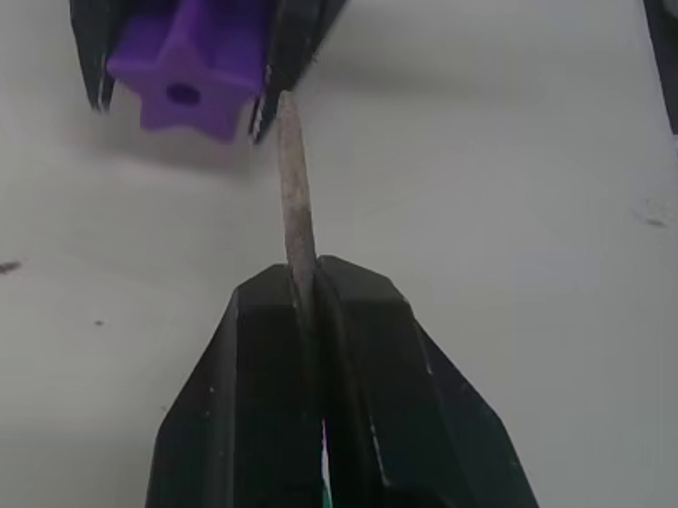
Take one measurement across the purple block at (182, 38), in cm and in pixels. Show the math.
True size ~ 3.2 cm
Edge pixels: (130, 15), (264, 75)
Apparent size = sqrt((264 - 130)**2 + (75 - 15)**2) = 147 px
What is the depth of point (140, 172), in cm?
15.5
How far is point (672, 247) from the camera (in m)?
0.153
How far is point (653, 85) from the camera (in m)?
0.178
